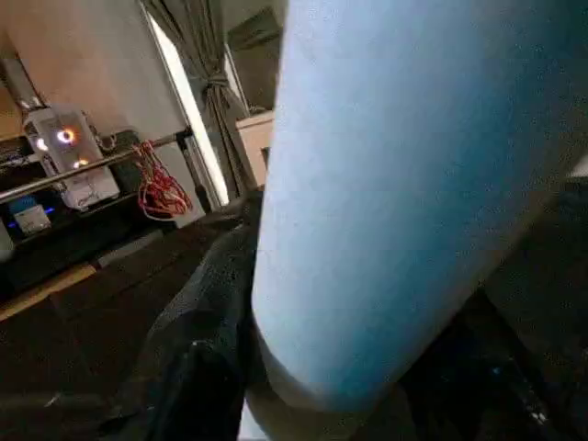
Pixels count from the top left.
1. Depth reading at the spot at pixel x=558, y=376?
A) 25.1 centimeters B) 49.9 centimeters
A)
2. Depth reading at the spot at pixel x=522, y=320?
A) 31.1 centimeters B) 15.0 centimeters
A)
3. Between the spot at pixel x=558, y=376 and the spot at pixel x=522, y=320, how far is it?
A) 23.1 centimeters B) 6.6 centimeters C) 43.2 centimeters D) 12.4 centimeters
B)
